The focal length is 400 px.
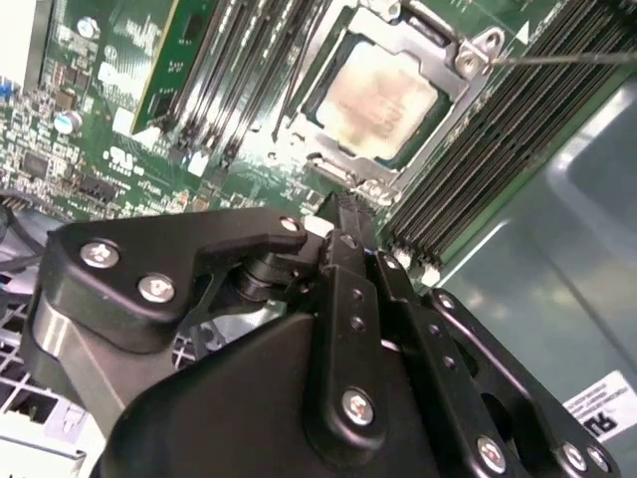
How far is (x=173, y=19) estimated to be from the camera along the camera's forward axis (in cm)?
13.3

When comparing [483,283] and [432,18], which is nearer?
[432,18]

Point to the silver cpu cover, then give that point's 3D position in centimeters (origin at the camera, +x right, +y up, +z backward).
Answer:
[416, 48], at (4.1, 7.8, -16.2)

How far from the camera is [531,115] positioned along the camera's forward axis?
0.593 ft

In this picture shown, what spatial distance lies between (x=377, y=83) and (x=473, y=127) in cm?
5.3

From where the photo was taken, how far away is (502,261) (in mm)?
197

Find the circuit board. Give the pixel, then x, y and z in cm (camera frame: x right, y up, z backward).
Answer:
(100, 150), at (-10.7, 4.3, -19.4)

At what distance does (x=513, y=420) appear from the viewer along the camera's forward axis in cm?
9.2

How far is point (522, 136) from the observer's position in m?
0.186

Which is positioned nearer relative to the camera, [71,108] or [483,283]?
[71,108]

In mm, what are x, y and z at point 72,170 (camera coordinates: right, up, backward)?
(-124, 34, -199)

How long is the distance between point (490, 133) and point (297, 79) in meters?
0.094

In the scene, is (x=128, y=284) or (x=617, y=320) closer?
(x=128, y=284)

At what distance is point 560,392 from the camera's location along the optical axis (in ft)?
0.466

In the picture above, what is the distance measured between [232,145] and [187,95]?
0.098 feet

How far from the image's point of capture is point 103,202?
21.0 cm

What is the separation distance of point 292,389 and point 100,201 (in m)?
0.187

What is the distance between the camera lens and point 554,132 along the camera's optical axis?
185mm

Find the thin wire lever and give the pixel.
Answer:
(567,58)

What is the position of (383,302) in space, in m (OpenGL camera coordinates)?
(0.018, -0.018, -0.108)
